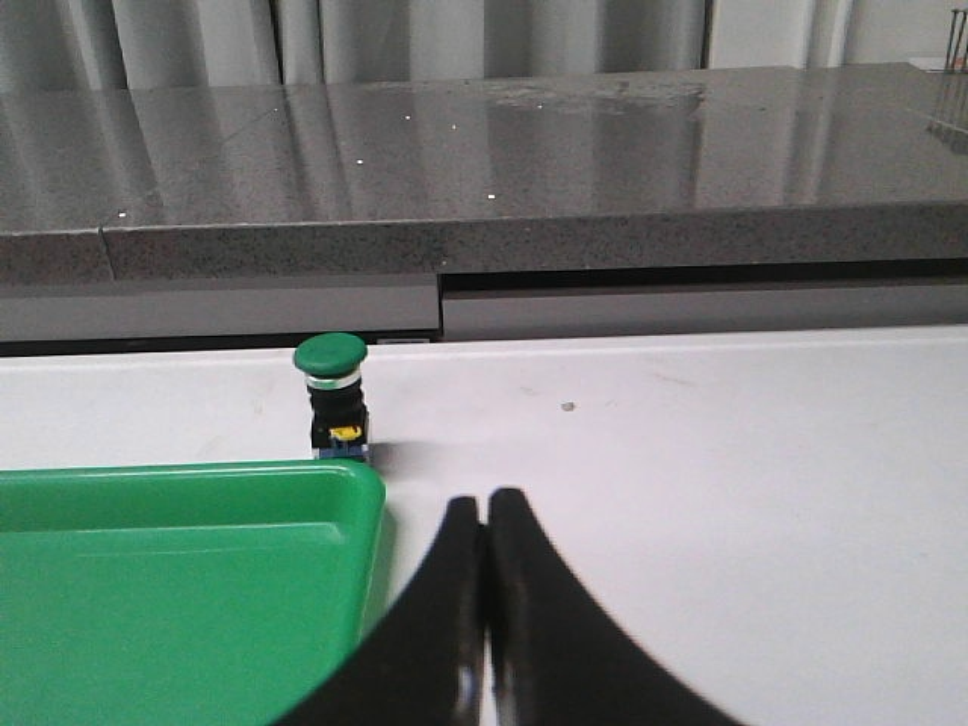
- Dragging the green button at [330, 354] to the right in the image: away from the centre or toward the centre?
- toward the centre
- If the gripper needs to reach the green button at [330, 354], does it go left or right from the camera's viewpoint?
- left
